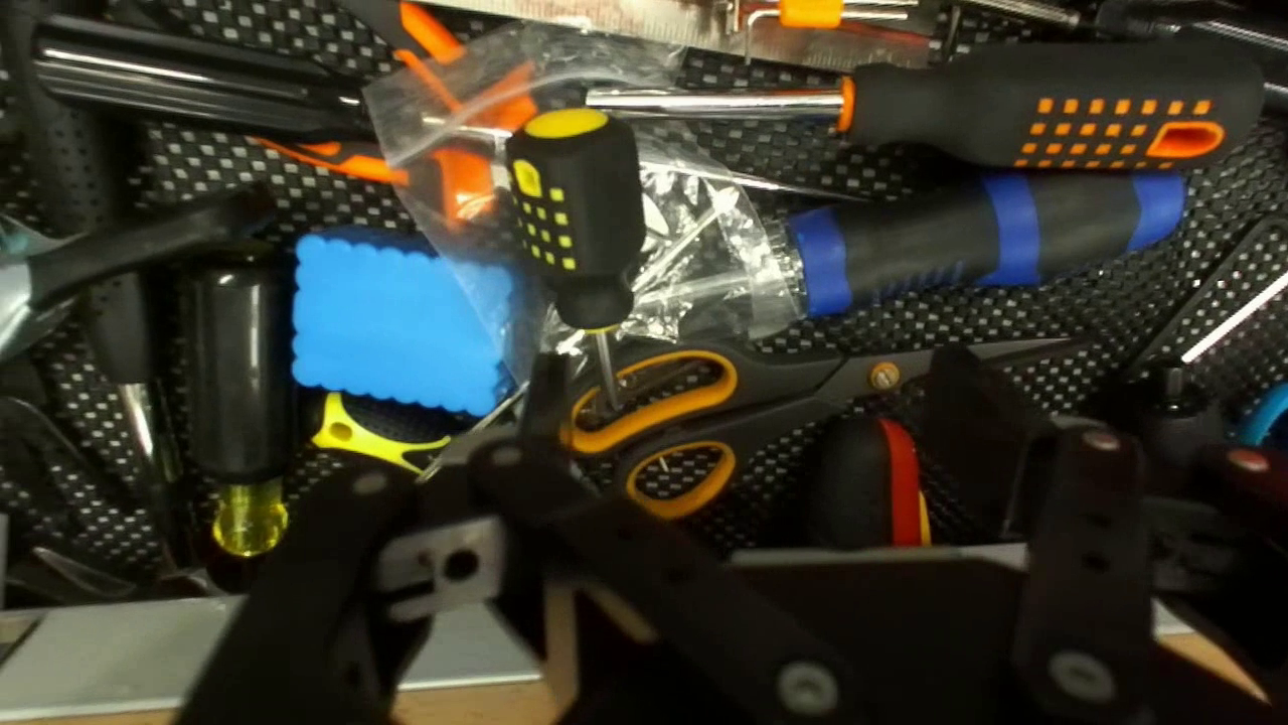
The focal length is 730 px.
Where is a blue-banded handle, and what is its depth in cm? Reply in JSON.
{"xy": [967, 242], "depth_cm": 20.5}
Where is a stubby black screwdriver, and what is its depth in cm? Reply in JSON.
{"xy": [582, 211], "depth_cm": 16.9}
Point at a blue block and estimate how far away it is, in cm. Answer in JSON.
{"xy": [397, 322], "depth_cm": 20.8}
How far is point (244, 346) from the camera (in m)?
0.215
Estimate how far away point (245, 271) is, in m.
0.209
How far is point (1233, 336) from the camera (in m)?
0.262
